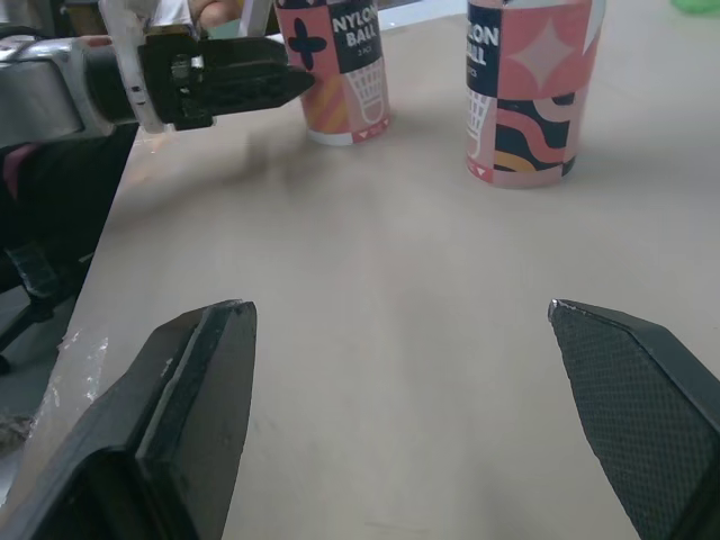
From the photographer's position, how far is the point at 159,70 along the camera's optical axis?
0.266 m

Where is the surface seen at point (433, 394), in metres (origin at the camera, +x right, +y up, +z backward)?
(0.026, -0.044, -0.159)

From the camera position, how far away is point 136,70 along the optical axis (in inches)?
10.32

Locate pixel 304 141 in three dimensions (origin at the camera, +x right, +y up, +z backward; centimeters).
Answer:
(-4.5, 10.3, -33.8)

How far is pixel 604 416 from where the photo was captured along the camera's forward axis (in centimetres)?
8.2

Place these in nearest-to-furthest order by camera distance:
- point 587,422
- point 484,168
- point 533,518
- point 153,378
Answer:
point 153,378 → point 587,422 → point 533,518 → point 484,168

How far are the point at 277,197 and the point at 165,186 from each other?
9.9cm

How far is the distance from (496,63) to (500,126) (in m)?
0.032

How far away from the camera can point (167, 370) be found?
64 millimetres

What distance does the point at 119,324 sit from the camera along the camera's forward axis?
0.218m

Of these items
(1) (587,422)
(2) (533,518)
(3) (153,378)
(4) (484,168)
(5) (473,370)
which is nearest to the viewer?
(3) (153,378)

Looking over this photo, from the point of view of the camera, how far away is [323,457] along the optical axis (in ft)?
0.484

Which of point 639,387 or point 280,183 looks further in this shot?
point 280,183

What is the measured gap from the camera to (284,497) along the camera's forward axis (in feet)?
0.457

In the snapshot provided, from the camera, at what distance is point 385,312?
192 millimetres

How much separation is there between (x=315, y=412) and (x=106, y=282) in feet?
0.526

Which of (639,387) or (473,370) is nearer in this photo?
(639,387)

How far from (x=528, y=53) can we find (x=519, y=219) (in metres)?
0.078

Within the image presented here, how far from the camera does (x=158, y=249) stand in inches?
10.28

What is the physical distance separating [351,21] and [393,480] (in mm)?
263

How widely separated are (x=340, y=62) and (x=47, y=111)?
7.28 inches

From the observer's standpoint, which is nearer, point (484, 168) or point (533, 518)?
point (533, 518)

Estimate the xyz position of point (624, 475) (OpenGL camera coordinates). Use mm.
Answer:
(46, -35, -76)
